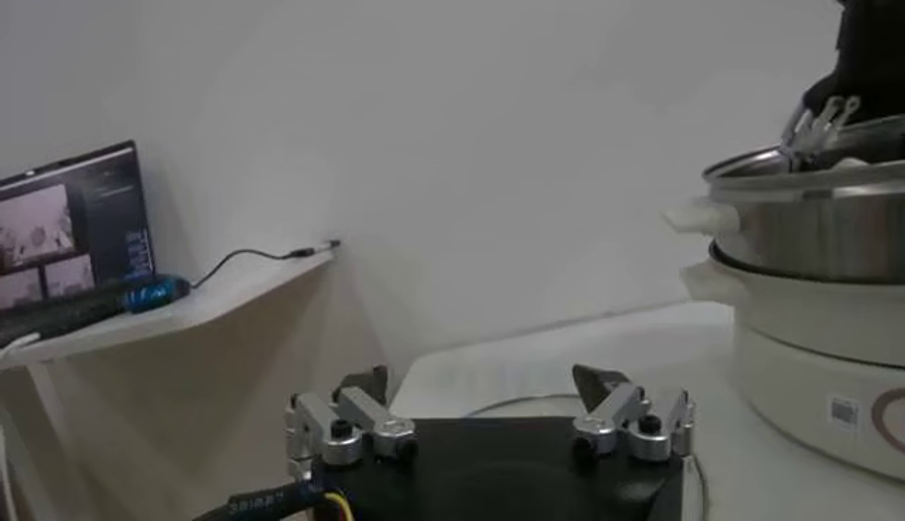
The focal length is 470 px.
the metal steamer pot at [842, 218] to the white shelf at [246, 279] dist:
59.5cm
